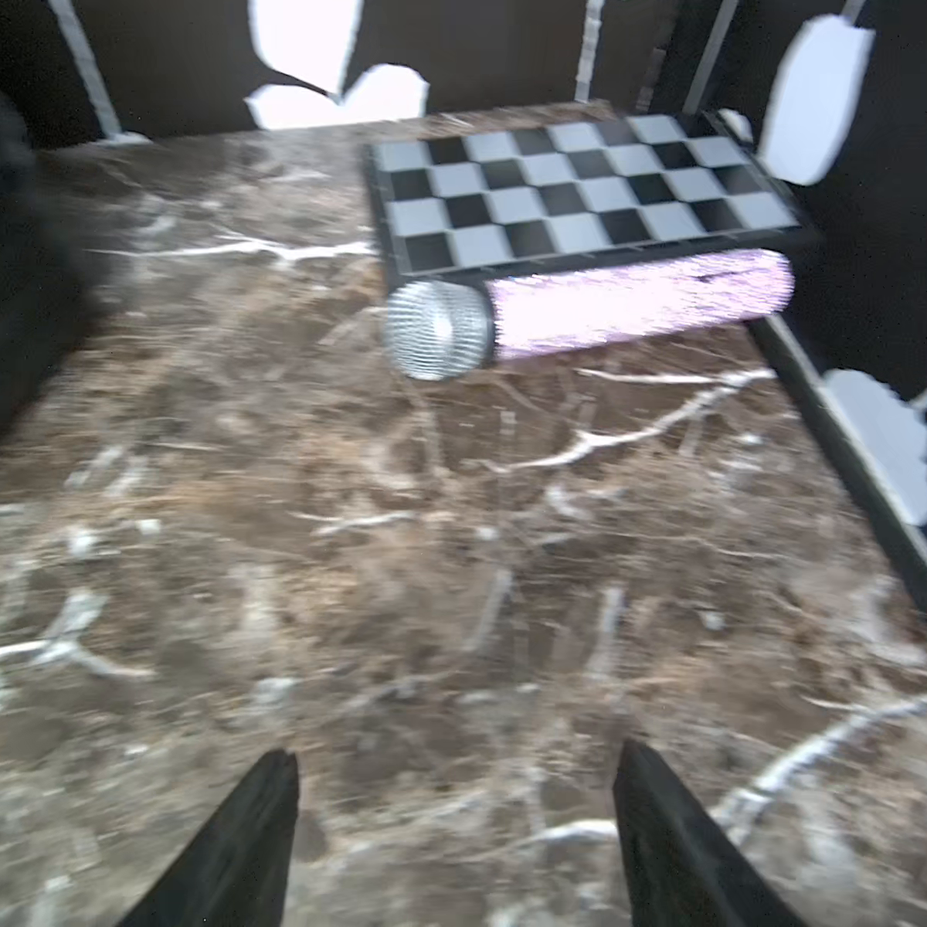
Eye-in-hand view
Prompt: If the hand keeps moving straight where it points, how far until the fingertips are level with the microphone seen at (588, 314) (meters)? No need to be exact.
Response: 0.23

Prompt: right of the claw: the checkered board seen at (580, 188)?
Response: Yes

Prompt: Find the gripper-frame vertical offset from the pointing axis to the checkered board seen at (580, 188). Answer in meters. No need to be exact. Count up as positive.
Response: 0.09

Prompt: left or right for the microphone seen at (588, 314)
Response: right

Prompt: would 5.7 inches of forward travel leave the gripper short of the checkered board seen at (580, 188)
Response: Yes

